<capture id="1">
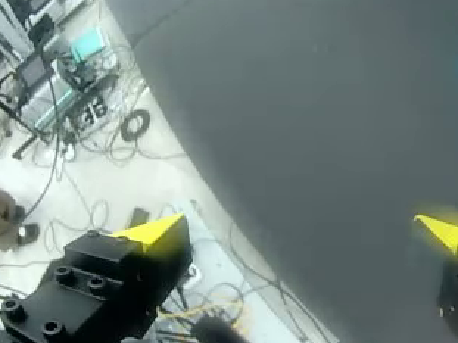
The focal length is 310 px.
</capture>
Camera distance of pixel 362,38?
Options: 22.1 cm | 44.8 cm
44.8 cm
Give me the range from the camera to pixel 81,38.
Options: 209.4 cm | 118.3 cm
209.4 cm
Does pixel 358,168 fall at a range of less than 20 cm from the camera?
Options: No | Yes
No
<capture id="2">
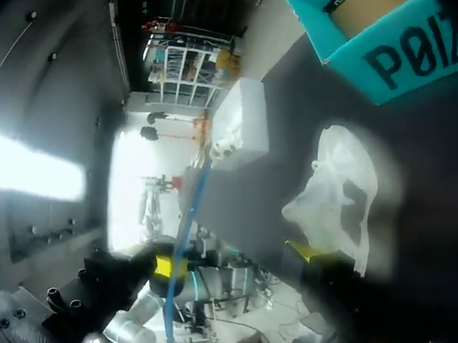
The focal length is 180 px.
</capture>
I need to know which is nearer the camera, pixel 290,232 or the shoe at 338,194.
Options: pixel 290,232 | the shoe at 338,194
the shoe at 338,194
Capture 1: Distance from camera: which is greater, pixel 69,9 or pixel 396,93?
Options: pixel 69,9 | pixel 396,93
pixel 69,9
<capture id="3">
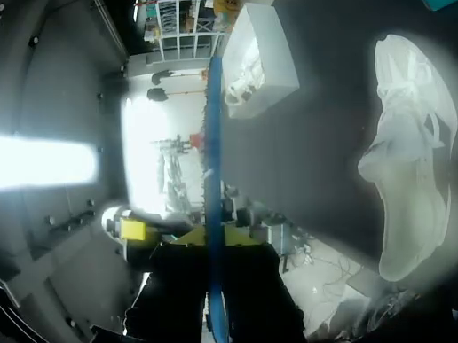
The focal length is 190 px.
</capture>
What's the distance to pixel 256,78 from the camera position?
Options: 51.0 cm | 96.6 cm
51.0 cm
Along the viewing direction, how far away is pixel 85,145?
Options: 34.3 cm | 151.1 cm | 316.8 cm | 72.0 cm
316.8 cm
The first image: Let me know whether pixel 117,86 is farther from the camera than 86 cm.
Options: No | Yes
Yes
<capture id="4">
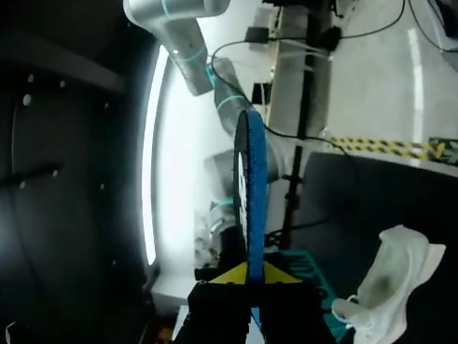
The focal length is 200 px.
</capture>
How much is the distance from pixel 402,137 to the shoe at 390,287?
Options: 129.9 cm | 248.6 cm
129.9 cm
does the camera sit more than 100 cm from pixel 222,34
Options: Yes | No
Yes
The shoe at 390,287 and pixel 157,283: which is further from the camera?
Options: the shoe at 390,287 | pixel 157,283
pixel 157,283
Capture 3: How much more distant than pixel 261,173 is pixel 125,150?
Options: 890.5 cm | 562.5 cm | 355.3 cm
355.3 cm
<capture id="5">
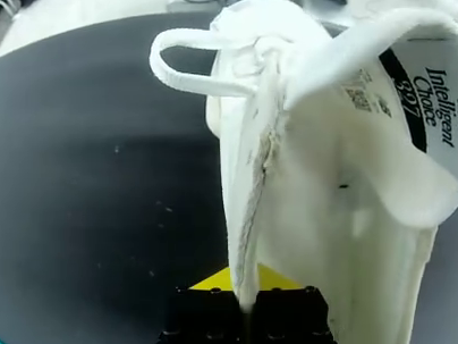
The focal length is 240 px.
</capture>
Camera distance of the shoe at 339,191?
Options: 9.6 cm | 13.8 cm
13.8 cm
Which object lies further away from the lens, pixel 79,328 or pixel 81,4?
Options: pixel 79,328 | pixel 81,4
pixel 81,4
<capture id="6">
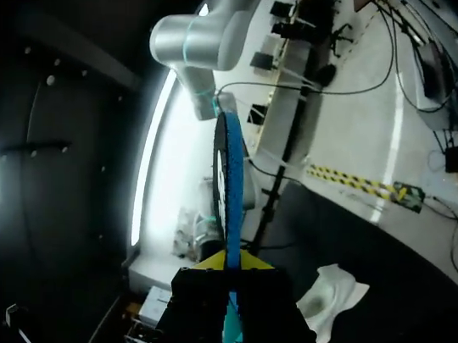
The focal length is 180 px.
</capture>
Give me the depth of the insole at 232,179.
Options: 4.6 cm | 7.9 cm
7.9 cm
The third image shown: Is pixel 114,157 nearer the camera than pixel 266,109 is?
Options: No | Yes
No
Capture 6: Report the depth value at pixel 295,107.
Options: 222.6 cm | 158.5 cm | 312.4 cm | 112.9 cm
312.4 cm
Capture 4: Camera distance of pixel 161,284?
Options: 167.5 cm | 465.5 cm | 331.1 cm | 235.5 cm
331.1 cm
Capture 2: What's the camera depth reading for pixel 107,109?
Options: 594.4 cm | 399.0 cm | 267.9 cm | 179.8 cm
399.0 cm
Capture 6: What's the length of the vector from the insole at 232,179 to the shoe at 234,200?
0.9 cm
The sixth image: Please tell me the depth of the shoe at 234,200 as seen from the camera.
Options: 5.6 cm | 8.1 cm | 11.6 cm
8.1 cm
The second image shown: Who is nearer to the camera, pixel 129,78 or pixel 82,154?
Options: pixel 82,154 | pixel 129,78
pixel 82,154
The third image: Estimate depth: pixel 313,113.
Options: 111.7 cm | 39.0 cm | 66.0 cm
39.0 cm
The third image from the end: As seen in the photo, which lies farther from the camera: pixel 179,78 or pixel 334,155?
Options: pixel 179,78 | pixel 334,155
pixel 179,78
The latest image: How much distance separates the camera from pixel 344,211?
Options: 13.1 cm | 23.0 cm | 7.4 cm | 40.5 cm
40.5 cm
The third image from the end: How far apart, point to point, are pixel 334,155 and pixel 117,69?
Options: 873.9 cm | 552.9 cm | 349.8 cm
349.8 cm
